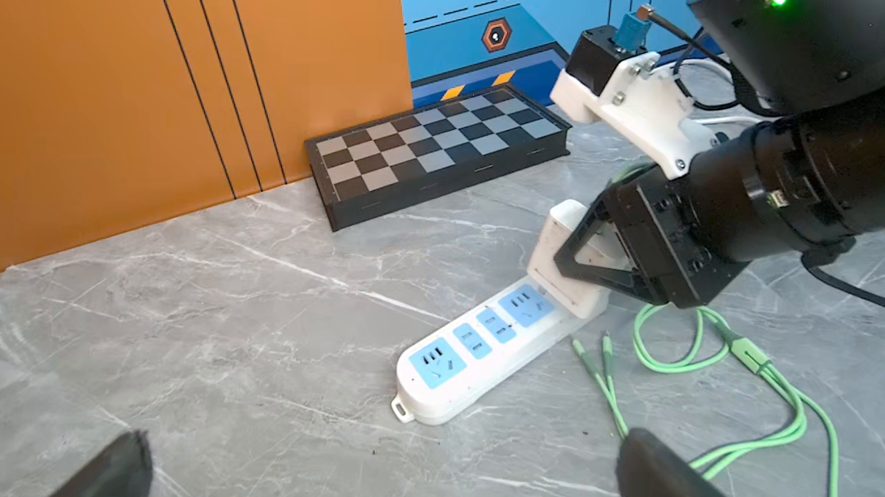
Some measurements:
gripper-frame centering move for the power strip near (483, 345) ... Right by 0.075 m, then down by 0.182 m.
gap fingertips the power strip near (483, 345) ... 0.292 m.
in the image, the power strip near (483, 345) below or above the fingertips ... Above.
